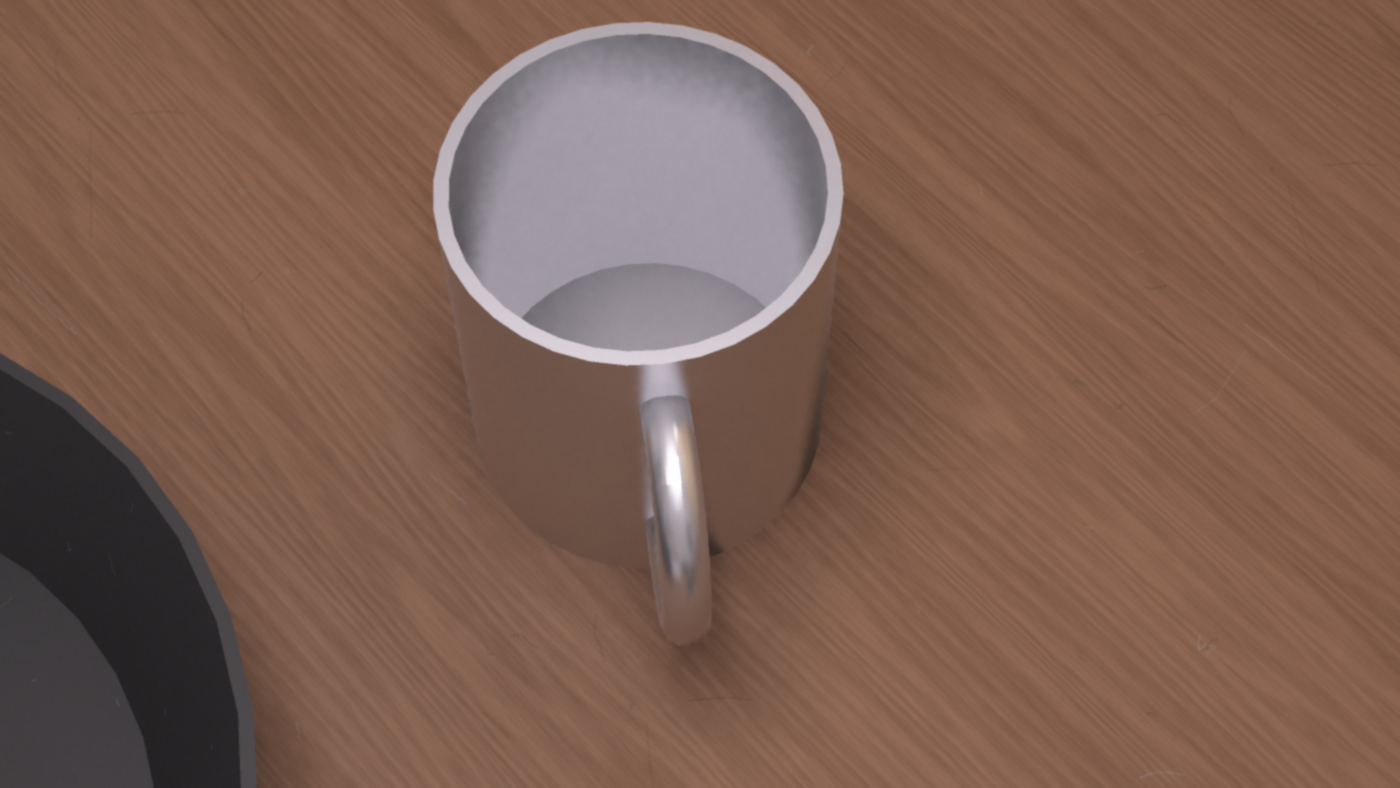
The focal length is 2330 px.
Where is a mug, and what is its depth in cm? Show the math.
Position in the image: (643, 251)
Endpoints: (602, 562), (654, 23)
Apparent size = sqrt((654 - 602)^2 + (562 - 23)^2) = 542 px
True size: about 12.0 cm
Depth = focal length * true size / apparent size = 2330 * 12.0 / 542 = 51.6 cm
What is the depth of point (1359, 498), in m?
0.525
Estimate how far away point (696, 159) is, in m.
0.509
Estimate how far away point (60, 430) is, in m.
0.486
